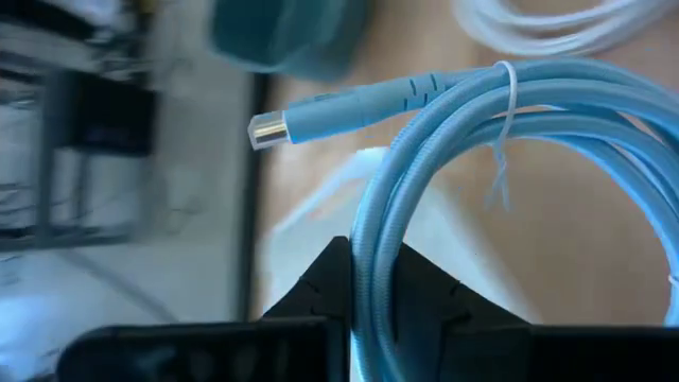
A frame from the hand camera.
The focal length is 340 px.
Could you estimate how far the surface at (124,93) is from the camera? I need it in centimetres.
221.7 centimetres
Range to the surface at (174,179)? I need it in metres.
2.180 metres
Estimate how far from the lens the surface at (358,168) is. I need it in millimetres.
322 millimetres
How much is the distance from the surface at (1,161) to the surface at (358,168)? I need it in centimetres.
322.9 centimetres
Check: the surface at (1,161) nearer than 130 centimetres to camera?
no
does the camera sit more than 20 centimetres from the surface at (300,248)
yes
